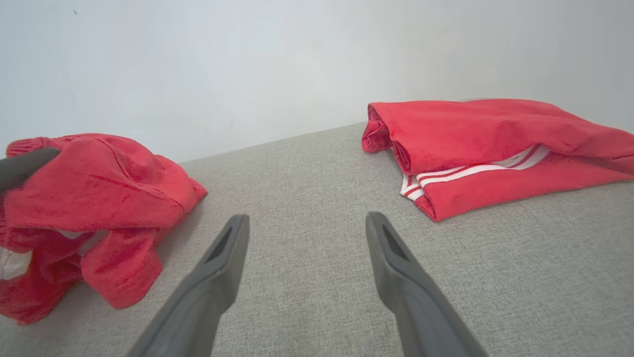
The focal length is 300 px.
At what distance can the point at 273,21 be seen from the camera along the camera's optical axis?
0.533m

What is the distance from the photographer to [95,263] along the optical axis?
190 mm

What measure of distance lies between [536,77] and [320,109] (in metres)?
0.439

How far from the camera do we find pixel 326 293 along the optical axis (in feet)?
0.608

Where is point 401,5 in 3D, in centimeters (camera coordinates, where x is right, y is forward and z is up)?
(14.6, 53.4, 29.7)

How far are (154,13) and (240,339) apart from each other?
1.820ft

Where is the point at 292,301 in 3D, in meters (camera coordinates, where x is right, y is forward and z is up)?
(-0.016, 0.184, -0.081)

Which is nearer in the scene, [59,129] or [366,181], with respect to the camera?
[366,181]

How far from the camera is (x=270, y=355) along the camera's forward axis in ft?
0.520

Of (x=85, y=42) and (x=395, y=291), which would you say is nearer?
(x=395, y=291)

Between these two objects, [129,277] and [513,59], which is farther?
[513,59]

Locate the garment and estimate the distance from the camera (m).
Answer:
(97, 185), 0.192 m

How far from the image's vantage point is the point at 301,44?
549 millimetres

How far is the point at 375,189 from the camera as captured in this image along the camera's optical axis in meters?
0.269

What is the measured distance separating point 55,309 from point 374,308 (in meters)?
0.247

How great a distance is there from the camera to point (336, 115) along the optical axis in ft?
1.990

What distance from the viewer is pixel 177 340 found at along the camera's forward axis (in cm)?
5.8

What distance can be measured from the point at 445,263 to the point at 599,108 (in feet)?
2.391
